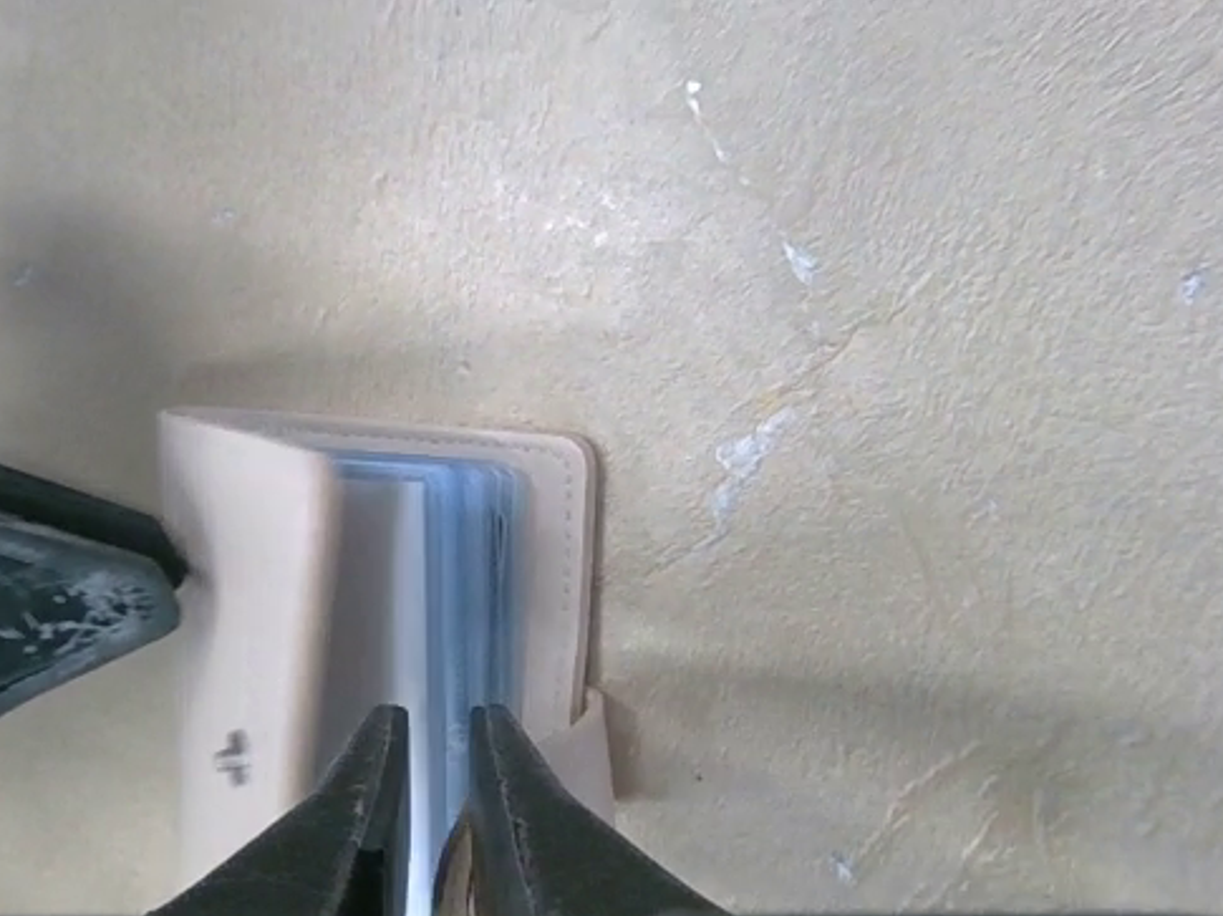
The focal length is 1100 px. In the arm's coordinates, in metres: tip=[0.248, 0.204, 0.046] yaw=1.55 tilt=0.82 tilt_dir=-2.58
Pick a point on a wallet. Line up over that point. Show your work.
Wallet: at (387, 543)
Spot straight below the gripper: (538, 667)
Gap right in the image ≈ -0.012 m
Gap up in the image ≈ 0.023 m
Image right, in the arm's axes = (cos(yaw), sin(yaw)) = (cos(1.55), sin(1.55)) = (0.021, 1.000)
Image up, in the arm's axes = (-sin(yaw), cos(yaw)) = (-1.000, 0.021)
Move = gap right × image right + gap up × image up = -0.012 × (0.021, 1.000) + 0.023 × (-1.000, 0.021) = (-0.023, -0.012) m
Target = tip + move = (0.248, 0.204) + (-0.023, -0.012) = (0.225, 0.192) m
Length of the move = √((-0.023)² + (-0.012)²) = 0.026 m
Already lined up (within 0.02 m)? 0.026 ≥ 0.02, so no
